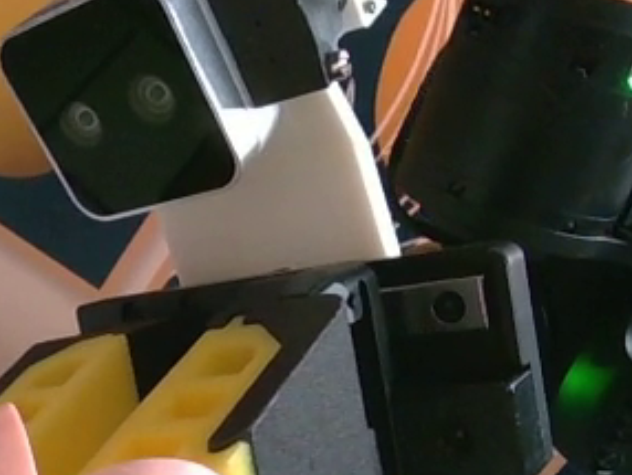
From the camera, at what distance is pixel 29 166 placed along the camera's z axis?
678mm

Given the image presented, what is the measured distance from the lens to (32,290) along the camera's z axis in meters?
0.69

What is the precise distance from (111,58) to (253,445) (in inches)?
3.15

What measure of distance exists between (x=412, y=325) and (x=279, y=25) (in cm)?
5.9

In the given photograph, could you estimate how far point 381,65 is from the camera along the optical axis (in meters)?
0.67

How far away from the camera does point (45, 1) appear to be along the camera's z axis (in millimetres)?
659

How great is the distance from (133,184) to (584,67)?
0.346 feet

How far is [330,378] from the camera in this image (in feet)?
0.44

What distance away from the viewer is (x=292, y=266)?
18.4 cm

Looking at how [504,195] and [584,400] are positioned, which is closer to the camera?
[504,195]

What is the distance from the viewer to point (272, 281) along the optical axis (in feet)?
0.53

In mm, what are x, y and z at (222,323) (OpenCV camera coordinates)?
(-16, 15, 149)

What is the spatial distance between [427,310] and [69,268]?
0.57 meters

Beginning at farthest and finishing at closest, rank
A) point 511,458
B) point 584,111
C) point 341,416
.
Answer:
point 584,111, point 511,458, point 341,416

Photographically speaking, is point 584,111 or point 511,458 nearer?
point 511,458

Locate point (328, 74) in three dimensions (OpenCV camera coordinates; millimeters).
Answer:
(2, -29, 165)

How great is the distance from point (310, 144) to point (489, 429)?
6.2 centimetres

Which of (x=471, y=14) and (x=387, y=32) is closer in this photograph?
(x=471, y=14)

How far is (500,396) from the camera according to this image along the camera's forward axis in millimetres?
157

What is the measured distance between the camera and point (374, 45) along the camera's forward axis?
669 mm

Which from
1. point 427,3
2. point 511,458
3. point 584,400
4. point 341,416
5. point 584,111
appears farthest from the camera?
point 427,3

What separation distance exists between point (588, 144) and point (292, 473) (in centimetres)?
12.7

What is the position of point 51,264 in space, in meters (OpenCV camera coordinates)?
(-0.213, 0.020, 0.690)
